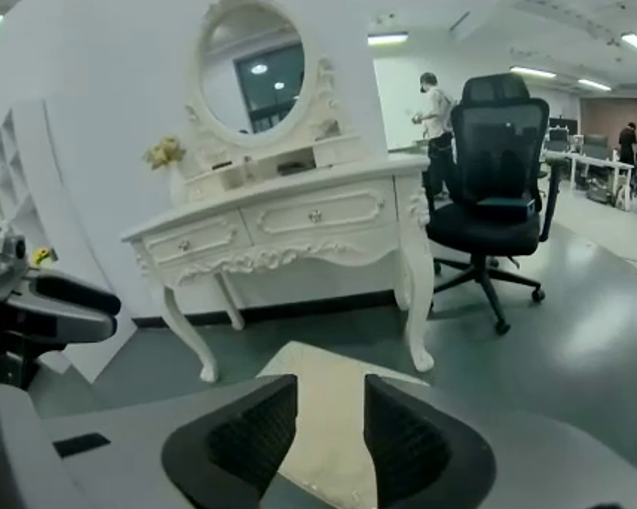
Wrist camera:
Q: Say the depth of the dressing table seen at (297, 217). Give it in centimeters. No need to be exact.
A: Looks like 58 centimeters.
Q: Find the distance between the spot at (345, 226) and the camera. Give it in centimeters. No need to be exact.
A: Maybe 57 centimeters.
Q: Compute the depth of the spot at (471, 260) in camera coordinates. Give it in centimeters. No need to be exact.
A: Estimated at 101 centimeters.
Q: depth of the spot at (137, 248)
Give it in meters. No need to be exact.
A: 0.69 meters, roughly.
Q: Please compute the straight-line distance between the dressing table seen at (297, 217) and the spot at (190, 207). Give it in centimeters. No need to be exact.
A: It comes to 38 centimeters.
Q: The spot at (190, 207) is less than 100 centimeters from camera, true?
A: Yes
